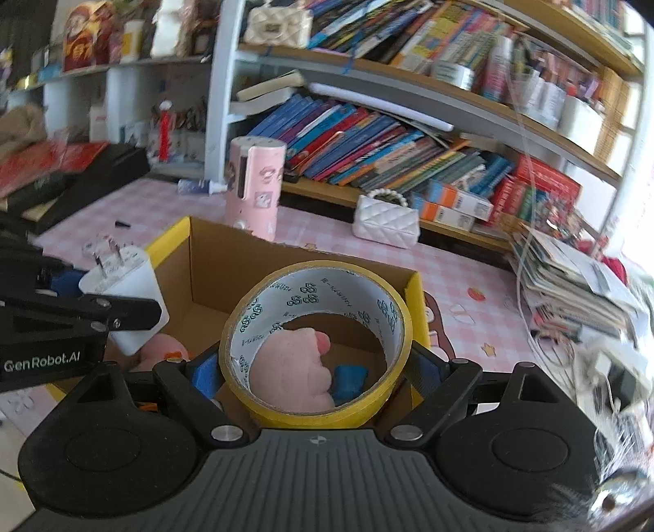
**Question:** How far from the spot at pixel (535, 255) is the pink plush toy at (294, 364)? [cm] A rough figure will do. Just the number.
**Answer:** 47

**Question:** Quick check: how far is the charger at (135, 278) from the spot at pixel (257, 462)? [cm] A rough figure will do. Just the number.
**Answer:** 13

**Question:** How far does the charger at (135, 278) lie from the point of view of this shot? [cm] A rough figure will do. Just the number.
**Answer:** 14

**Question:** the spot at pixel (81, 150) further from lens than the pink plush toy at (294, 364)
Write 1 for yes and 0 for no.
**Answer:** 1

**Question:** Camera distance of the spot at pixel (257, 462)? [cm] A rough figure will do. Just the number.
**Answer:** 5

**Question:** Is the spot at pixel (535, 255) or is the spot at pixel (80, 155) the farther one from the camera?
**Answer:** spot at pixel (80, 155)

